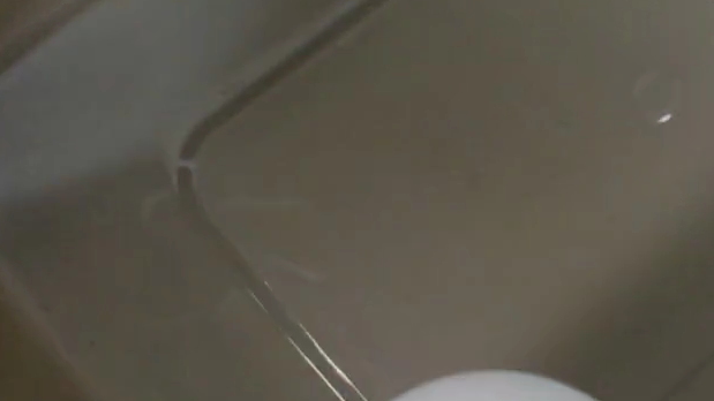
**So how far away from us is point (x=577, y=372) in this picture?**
approximately 20 centimeters

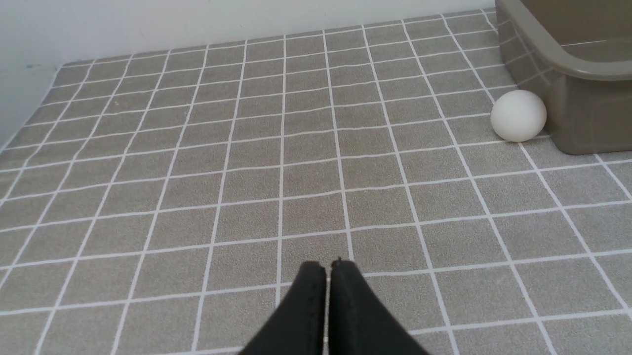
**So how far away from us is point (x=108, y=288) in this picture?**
approximately 29 centimeters

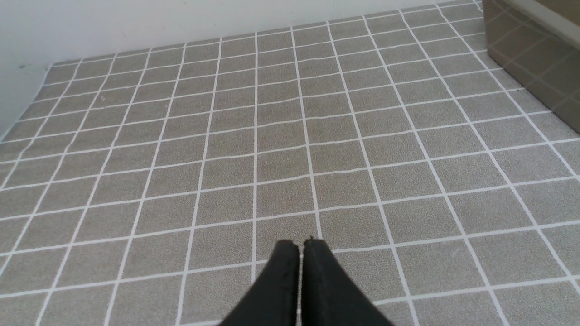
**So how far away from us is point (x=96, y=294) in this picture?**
approximately 28 centimeters

